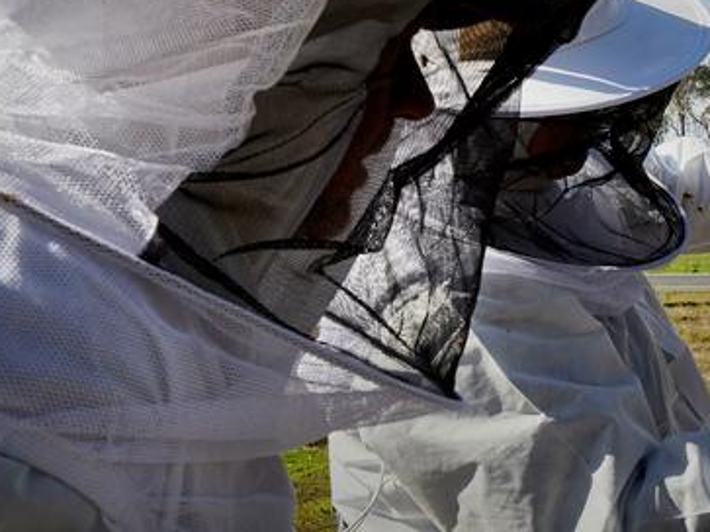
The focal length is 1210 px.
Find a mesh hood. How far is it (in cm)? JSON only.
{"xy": [574, 175], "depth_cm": 137.5}
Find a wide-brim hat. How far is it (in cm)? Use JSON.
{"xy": [613, 28], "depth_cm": 141.4}
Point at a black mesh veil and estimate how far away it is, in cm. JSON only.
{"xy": [388, 169], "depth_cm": 98.5}
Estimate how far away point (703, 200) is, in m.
1.73
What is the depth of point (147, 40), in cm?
83.7
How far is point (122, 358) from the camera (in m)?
0.78
